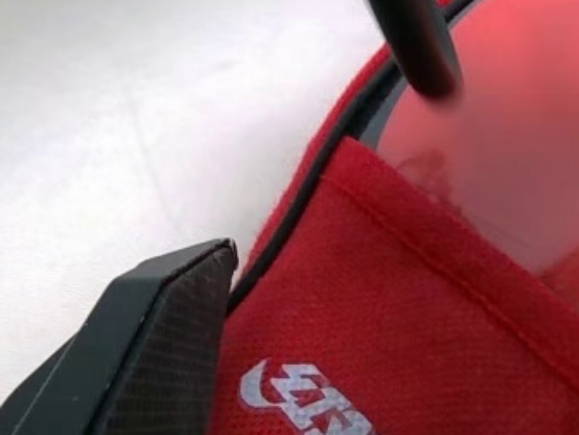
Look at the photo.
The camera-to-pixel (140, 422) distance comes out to 7 cm.
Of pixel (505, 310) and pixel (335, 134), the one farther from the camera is pixel (335, 134).
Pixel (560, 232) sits 11 cm from the camera.
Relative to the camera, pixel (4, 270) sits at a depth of 16 cm.
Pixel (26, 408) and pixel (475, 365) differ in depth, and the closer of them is pixel (26, 408).
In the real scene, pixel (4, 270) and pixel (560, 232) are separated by 12 cm, point to point.
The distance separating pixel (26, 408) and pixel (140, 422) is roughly 1 cm.
